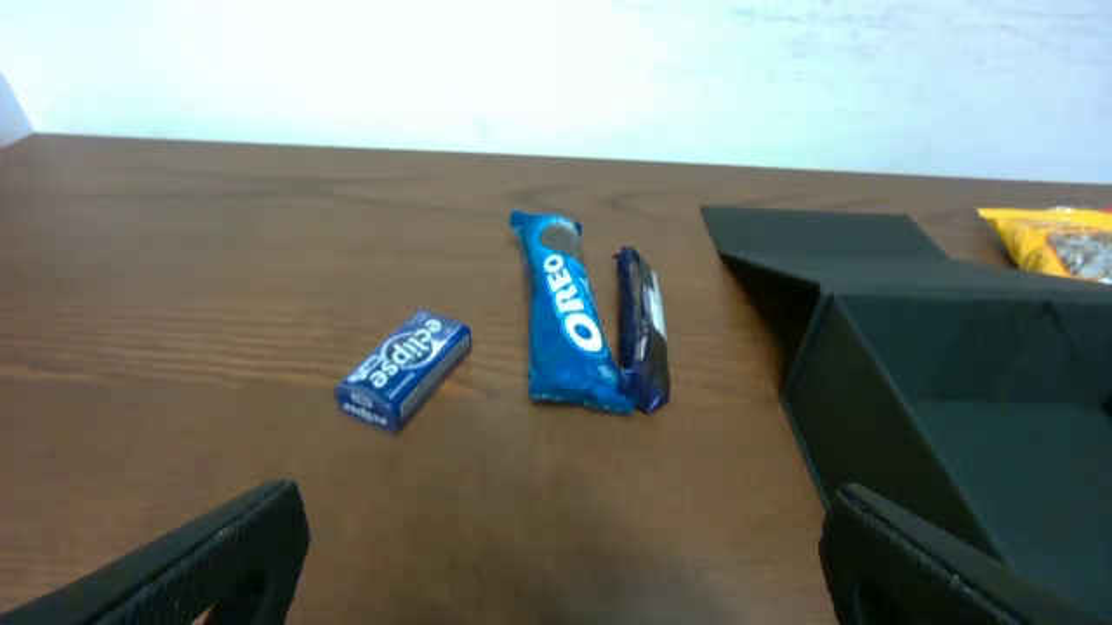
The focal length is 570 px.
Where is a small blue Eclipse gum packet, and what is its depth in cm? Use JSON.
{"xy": [391, 382], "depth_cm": 29.8}
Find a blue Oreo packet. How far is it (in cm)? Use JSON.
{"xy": [574, 372], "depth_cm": 30.1}
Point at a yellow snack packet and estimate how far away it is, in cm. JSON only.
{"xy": [1055, 240], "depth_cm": 44.5}
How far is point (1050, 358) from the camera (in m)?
0.310
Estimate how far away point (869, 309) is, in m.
0.289
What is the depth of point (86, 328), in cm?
35.3
